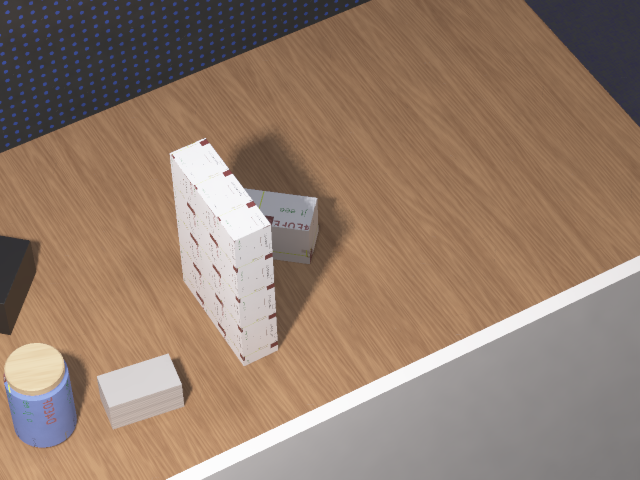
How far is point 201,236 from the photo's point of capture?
2.996 m

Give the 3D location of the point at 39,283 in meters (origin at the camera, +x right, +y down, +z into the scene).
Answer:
(-0.410, 0.064, 3.182)

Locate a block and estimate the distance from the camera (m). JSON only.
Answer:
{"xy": [140, 391], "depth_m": 2.988}

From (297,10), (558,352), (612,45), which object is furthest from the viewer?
(612,45)

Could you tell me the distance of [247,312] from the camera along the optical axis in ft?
9.814

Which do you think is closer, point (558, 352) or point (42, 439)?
point (558, 352)

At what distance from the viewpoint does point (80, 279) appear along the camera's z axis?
10.449ft

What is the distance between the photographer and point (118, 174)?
10.878 feet

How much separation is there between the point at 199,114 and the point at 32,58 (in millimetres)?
280

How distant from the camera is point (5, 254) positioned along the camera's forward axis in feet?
10.246

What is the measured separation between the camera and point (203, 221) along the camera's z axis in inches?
116.38

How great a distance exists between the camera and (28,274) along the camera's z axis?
124.32 inches

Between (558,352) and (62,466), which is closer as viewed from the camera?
(558,352)

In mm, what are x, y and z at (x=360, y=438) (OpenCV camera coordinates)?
(49, 240, 2631)

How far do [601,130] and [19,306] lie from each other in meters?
0.931

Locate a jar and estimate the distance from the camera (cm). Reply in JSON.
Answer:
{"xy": [39, 395], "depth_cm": 290.4}

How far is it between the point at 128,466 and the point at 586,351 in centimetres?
65.5

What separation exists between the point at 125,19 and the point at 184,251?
52.6cm

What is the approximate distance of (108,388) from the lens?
9.818 feet
